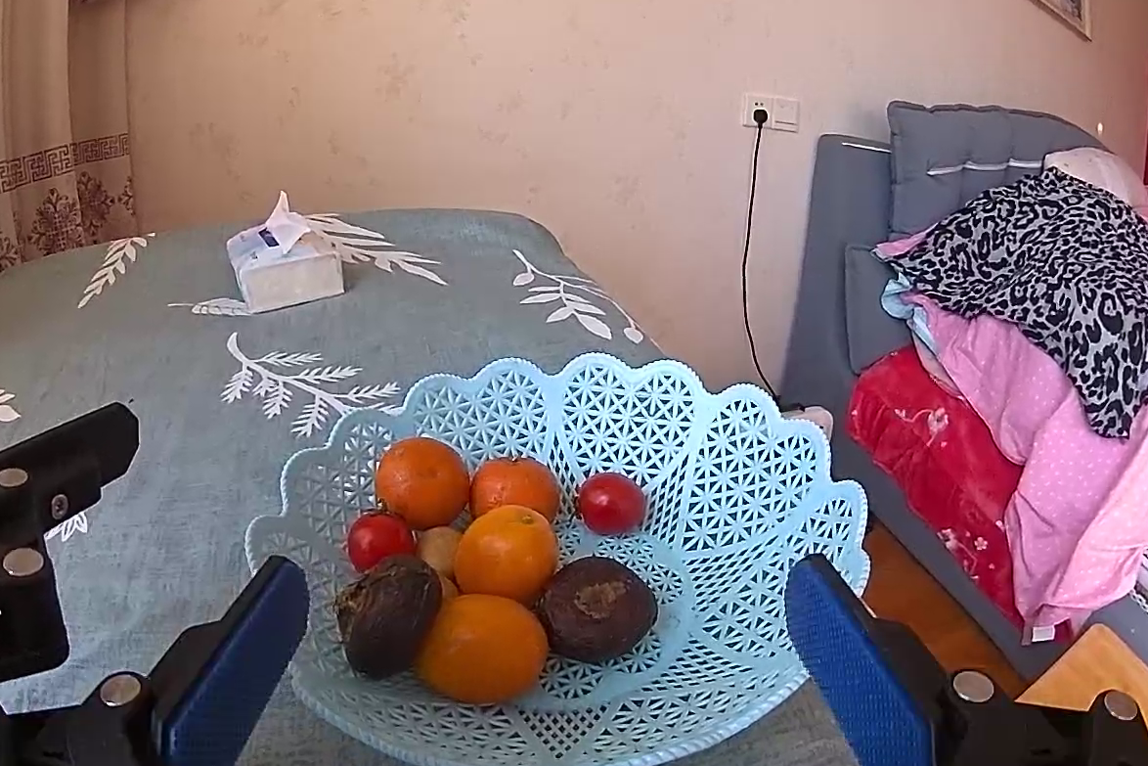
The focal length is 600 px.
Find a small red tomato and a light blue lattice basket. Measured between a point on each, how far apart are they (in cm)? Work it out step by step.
Small red tomato: at (609, 502), depth ~ 25.3 cm
Light blue lattice basket: at (734, 479), depth ~ 25.2 cm
Gap across the image ~ 5.6 cm
Depth gap = 25.3 - 25.2 = 0.1 cm
Straight-line distance = sqrt(gap across the image**2 + depth gap**2) = sqrt(5.6**2 + 0.1**2) = 5.6 cm
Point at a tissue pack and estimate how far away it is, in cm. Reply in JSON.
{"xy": [284, 263], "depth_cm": 48.0}
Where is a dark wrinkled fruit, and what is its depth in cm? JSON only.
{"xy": [387, 611], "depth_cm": 16.7}
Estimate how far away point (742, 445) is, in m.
0.254
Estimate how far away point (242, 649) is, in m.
0.079
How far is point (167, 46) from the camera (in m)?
0.991
